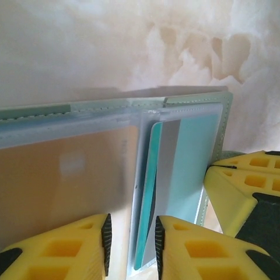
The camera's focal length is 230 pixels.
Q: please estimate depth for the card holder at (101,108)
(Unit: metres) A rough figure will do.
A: 0.09 m
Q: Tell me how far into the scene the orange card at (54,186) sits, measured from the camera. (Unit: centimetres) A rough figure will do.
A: 9 cm
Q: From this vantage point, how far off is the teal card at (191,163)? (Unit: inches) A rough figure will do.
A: 5 in
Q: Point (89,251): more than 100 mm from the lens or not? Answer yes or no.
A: No
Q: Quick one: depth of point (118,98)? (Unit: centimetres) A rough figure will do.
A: 9 cm
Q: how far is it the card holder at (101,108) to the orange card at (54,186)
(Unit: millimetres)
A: 35 mm
